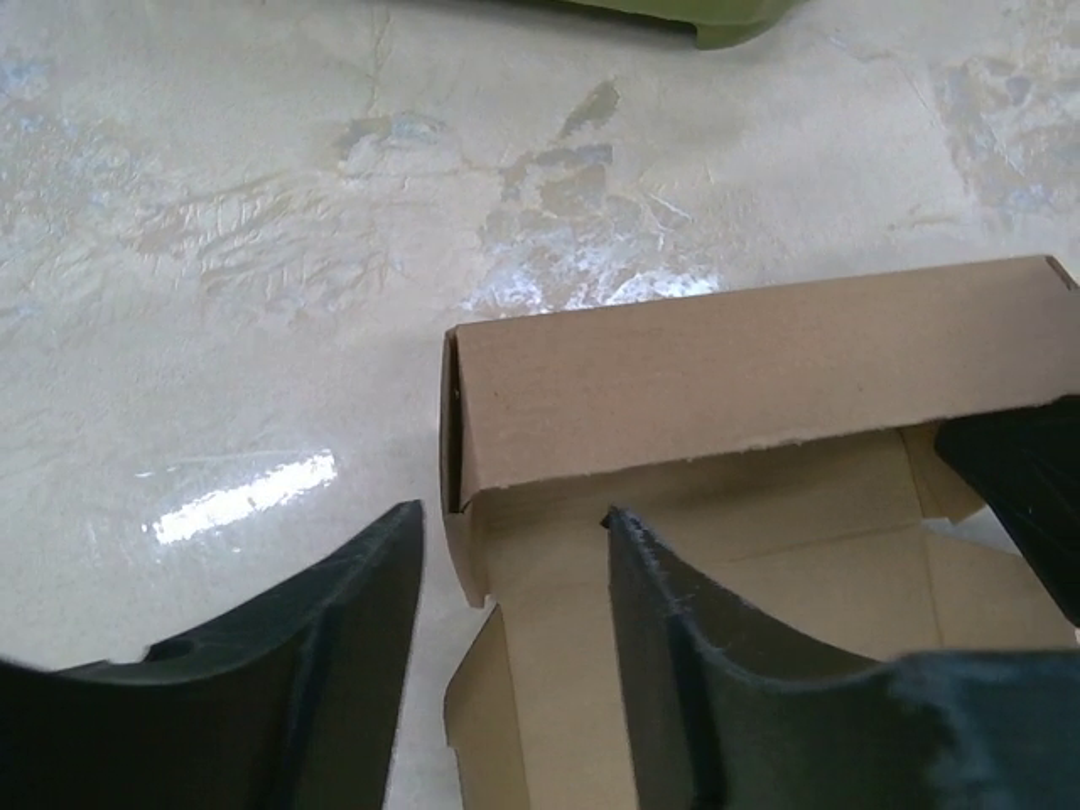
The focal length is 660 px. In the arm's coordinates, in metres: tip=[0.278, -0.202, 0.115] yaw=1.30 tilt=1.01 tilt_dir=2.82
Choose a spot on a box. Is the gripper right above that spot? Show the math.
Box: pixel (760, 421)
Going straight down, the gripper lands at: (503, 520)
Error right in the image ≈ 0.058 m
Error up in the image ≈ 0.022 m
Image right, in the arm's axes = (cos(yaw), sin(yaw)) = (cos(1.30), sin(1.30)) = (0.267, 0.964)
Image up, in the arm's axes = (-sin(yaw), cos(yaw)) = (-0.964, 0.267)
Move = error right × image right + error up × image up = 0.058 × (0.267, 0.964) + 0.022 × (-0.964, 0.267) = (-0.006, 0.062) m
New position = tip + move = (0.278, -0.202) + (-0.006, 0.062) = (0.272, -0.140) m
Distance to move = √((-0.006)² + 0.062²) = 0.062 m
Lined up (within 0.02 m)? 0.062 ≥ 0.02, so no
